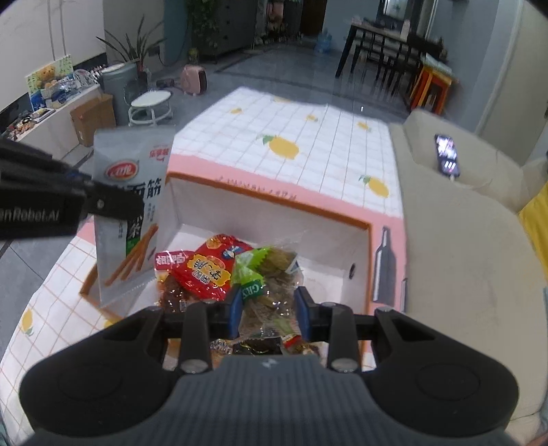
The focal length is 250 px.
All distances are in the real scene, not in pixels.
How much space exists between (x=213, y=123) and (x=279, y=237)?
0.460 m

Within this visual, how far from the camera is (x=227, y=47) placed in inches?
98.94

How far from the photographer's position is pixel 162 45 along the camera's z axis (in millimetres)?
1886

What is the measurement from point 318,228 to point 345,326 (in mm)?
270

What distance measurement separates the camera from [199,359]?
59mm

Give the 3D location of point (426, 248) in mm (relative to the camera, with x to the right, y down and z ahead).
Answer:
(318, 36, 456)

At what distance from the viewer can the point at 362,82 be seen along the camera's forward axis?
266.1 centimetres

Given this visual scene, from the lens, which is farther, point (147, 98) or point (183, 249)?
point (147, 98)

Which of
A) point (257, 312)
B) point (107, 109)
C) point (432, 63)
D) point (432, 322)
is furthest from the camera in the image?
point (432, 63)

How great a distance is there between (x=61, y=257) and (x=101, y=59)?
188.8 cm

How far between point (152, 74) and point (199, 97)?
2.688 feet

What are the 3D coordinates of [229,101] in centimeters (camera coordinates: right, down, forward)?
(-13.8, -43.8, 78.6)

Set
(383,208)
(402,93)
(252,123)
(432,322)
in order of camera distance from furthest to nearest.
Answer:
(402,93) > (252,123) > (383,208) > (432,322)

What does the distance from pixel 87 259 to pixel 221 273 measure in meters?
0.246

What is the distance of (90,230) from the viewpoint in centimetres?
39.9

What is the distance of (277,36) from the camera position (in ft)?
12.557

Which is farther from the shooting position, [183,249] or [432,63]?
[432,63]

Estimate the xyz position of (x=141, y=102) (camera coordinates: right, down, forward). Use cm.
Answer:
(-78.8, -78.6, 127.7)

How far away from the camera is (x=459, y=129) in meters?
0.733

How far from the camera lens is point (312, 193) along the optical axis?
1.679 ft

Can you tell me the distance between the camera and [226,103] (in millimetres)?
774

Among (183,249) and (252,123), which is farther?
(252,123)

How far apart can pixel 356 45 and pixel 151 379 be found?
3744mm
